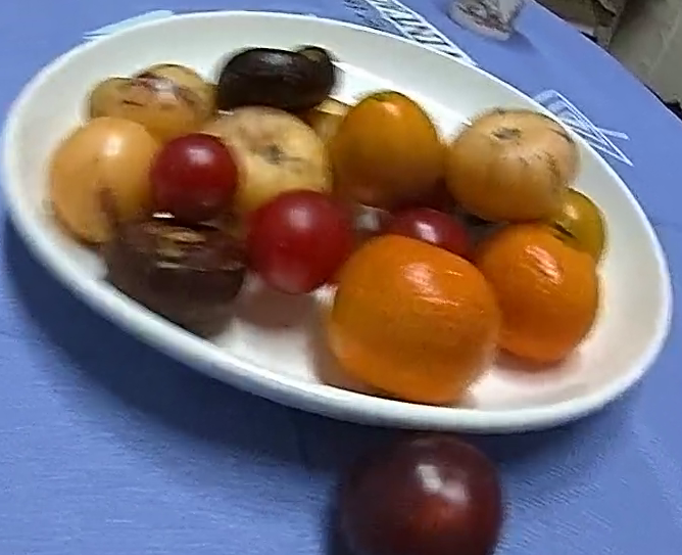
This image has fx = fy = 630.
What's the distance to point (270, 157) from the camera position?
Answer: ~19.4 cm
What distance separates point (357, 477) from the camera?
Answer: ~13.9 cm
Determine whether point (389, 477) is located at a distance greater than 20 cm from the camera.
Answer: no
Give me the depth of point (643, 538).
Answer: ~17.7 cm
